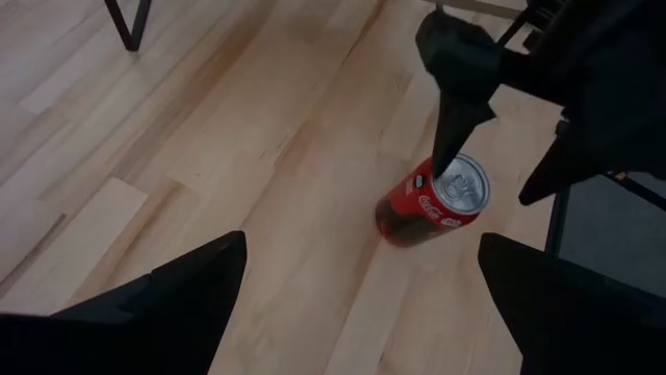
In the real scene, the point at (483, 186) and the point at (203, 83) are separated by 12.6 inches, point to point.
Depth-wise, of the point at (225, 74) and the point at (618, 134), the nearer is the point at (618, 134).
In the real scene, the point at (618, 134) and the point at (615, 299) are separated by 4.8 inches, point to point.
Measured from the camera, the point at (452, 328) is 14.1 inches away.
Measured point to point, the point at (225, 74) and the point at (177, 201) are 6.5 inches apart.
